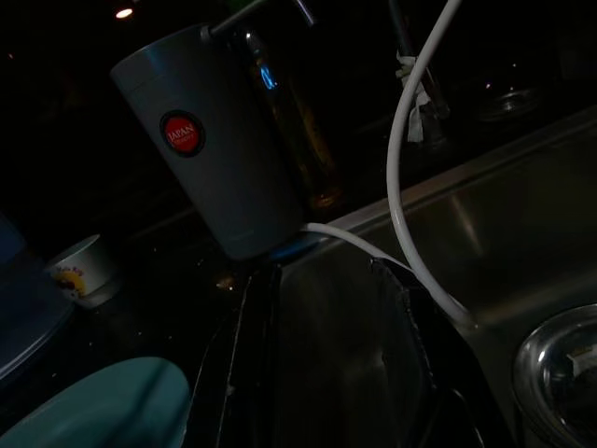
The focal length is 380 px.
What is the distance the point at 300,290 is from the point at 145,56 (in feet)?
0.97

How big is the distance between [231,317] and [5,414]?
437mm

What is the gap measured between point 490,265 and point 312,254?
8.62 inches

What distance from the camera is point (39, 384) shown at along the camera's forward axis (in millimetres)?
399

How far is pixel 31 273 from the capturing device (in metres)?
0.51

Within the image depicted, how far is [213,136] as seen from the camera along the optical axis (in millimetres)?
385

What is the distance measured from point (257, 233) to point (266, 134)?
0.11m

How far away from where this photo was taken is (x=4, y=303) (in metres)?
0.47

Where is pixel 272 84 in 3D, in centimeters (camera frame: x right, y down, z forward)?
(-3.0, -14.8, 42.7)

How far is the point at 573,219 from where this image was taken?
17.39 inches

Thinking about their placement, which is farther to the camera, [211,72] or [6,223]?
[6,223]

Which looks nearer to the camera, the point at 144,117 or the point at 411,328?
the point at 411,328

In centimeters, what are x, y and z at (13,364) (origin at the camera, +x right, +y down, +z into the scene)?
(-33.4, 17.5, 43.6)

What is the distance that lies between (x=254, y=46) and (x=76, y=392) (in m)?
0.38

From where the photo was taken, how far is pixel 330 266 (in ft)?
1.49

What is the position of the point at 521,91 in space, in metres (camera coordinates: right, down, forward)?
(0.289, -0.161, 0.487)

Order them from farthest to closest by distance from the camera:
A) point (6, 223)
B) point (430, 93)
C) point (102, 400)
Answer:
point (6, 223), point (430, 93), point (102, 400)

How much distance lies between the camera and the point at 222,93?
14.93 inches

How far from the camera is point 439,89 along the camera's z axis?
42.7 cm

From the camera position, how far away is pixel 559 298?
17.55 inches

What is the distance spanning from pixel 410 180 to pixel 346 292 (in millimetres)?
160

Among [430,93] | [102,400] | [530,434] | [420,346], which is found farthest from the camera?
[430,93]

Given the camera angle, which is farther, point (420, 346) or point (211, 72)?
point (211, 72)
